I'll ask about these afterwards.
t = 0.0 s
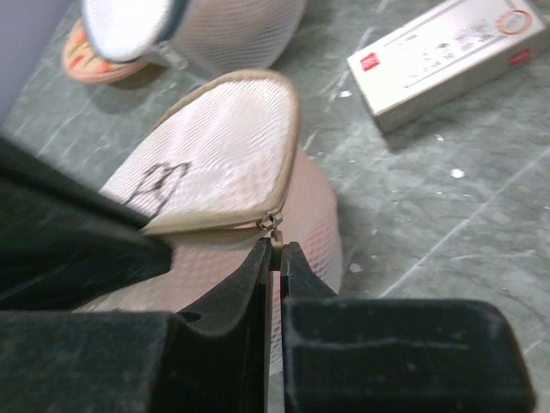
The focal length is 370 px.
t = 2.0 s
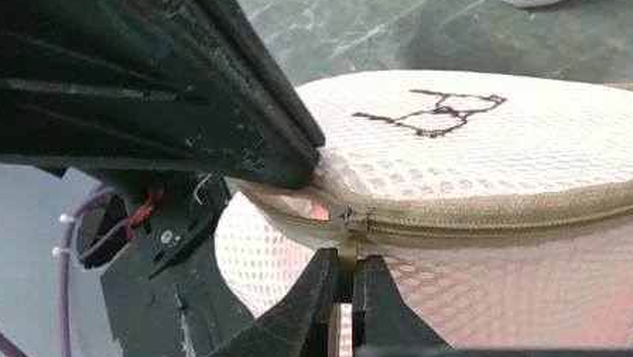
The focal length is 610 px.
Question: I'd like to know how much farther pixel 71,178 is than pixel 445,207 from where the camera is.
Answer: 45.3 cm

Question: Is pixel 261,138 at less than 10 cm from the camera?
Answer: no

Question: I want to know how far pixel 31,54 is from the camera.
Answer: 13.3 cm

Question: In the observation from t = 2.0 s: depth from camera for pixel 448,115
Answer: 18.5 cm

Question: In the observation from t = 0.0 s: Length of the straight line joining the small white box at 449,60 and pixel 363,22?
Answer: 11.1 cm

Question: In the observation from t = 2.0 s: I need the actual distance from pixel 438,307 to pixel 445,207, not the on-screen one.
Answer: 2.8 cm

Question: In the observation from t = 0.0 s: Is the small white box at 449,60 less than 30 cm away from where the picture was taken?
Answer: yes

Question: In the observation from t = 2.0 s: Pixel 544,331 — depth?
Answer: 15.6 cm

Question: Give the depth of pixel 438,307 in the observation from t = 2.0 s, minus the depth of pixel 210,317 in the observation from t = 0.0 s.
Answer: 7.0 cm

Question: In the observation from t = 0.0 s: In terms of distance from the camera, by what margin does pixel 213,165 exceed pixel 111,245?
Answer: 5.0 cm

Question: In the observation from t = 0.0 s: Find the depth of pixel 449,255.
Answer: 23.3 cm

